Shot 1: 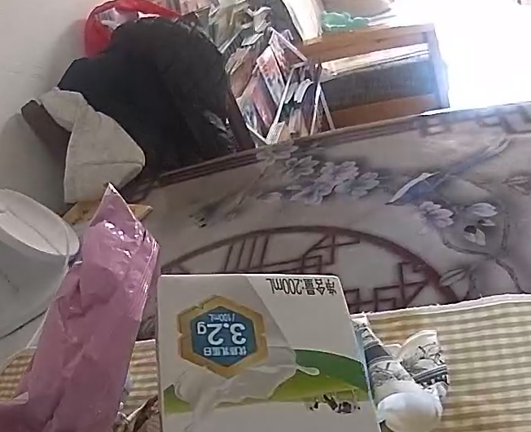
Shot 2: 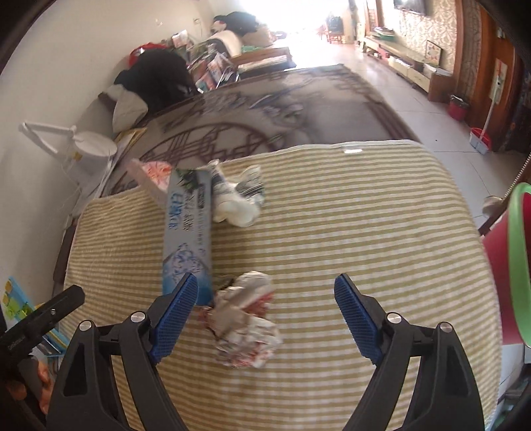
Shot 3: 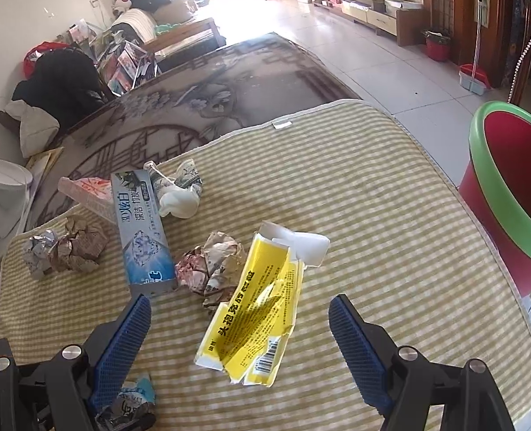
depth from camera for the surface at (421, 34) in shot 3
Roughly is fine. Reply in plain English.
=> The photo places the surface at (421, 34) in shot 3 at a depth of 1754mm.
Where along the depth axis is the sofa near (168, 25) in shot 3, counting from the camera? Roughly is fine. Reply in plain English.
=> From the lens, the sofa near (168, 25) in shot 3 is about 2043mm away.
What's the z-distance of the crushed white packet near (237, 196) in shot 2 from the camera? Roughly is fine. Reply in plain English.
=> The depth of the crushed white packet near (237, 196) in shot 2 is 202mm.
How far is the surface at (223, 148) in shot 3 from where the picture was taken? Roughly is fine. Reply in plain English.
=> The surface at (223, 148) in shot 3 lies at roughly 367mm from the camera.
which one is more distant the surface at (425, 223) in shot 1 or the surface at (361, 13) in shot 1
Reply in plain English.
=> Of the surface at (425, 223) in shot 1 and the surface at (361, 13) in shot 1, the one farther from the camera is the surface at (361, 13) in shot 1.
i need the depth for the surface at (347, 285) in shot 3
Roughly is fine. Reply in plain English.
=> The surface at (347, 285) in shot 3 lies at roughly 231mm from the camera.
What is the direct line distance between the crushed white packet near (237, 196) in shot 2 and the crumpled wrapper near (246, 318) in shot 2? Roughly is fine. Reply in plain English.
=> The crushed white packet near (237, 196) in shot 2 and the crumpled wrapper near (246, 318) in shot 2 are 118mm apart.
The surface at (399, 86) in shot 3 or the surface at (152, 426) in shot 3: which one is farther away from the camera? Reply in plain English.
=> Between the surface at (399, 86) in shot 3 and the surface at (152, 426) in shot 3, the more distant from the lens is the surface at (399, 86) in shot 3.
